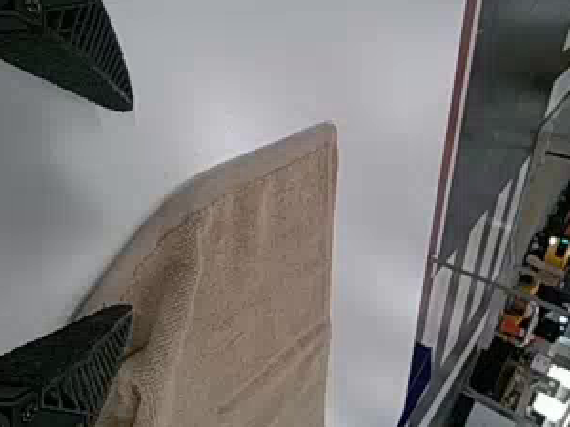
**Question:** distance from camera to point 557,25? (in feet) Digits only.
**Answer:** 15.3

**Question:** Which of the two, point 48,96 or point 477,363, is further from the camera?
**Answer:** point 477,363

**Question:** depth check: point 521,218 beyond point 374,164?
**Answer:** Yep

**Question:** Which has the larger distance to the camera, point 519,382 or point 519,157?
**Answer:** point 519,382

